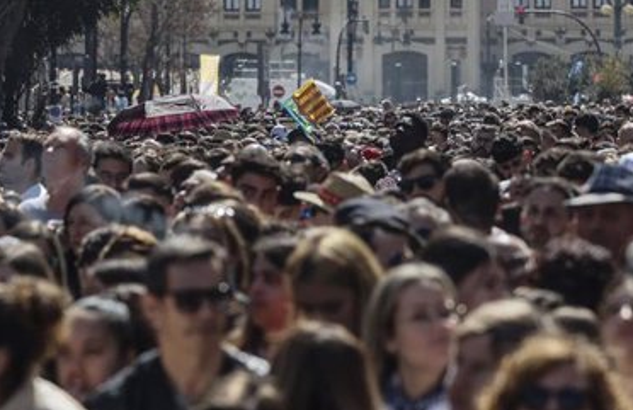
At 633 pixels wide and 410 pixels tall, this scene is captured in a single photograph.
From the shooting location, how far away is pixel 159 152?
65.5ft

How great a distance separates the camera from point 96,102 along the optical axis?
68376 millimetres

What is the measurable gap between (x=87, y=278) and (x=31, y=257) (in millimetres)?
491

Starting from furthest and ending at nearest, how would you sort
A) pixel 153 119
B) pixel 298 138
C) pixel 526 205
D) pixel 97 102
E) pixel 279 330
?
pixel 97 102
pixel 153 119
pixel 298 138
pixel 526 205
pixel 279 330

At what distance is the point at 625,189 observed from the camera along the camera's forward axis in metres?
11.4

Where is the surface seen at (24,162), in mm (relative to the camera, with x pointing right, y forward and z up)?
(-2049, 19316, 299)

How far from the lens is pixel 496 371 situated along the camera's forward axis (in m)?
6.92

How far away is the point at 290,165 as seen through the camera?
16550mm

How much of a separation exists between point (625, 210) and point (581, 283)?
7.76ft

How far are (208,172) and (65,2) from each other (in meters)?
42.9

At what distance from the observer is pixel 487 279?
8921mm

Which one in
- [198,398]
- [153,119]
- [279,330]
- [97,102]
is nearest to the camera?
[198,398]

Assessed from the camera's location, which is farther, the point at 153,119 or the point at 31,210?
the point at 153,119

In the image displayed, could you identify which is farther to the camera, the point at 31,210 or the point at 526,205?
the point at 31,210

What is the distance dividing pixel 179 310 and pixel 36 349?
654mm

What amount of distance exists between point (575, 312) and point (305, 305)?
1.08 m

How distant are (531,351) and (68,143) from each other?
8.54 m

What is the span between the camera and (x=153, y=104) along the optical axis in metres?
35.6

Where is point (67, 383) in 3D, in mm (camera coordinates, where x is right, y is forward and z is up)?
(-724, 8006, -519)

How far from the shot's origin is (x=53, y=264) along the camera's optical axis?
1121cm

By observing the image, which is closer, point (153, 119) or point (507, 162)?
point (507, 162)

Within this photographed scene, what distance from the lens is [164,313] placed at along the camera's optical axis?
304 inches

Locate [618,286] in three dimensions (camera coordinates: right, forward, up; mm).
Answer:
(852, 7739, -231)
